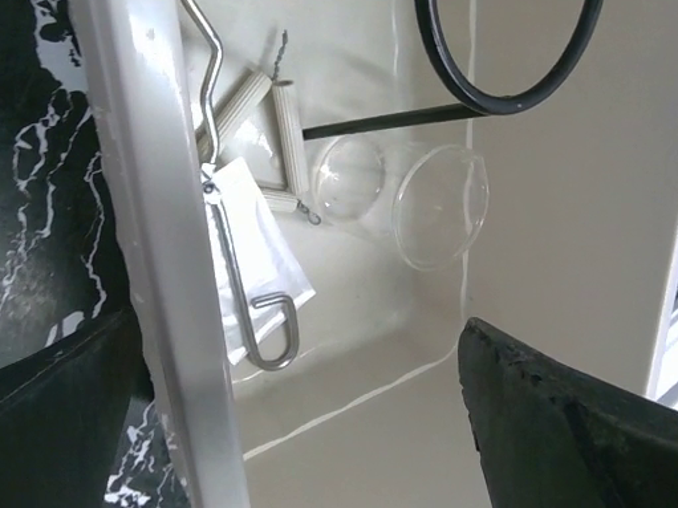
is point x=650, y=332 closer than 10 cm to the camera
no

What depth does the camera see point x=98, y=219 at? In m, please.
roughly 0.238 m

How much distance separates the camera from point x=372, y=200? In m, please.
roughly 0.325 m

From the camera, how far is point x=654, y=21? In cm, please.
roughly 20.7 cm

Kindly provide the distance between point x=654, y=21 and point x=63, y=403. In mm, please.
roughly 221 mm

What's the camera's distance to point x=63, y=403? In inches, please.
roughly 3.9 in

